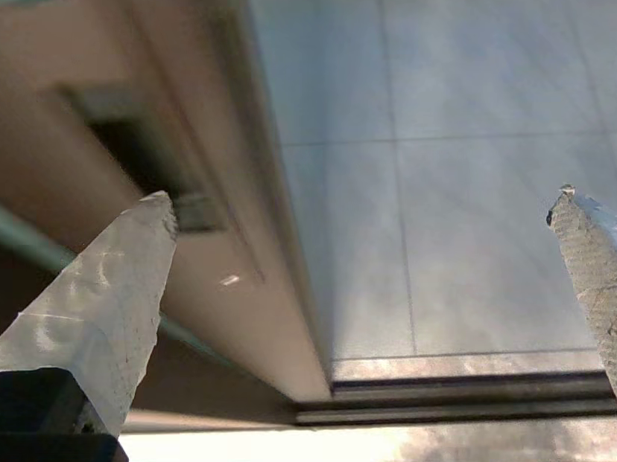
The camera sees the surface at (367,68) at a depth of 1427 mm.
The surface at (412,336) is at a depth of 1149 mm.
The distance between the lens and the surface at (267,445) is 1058 mm.
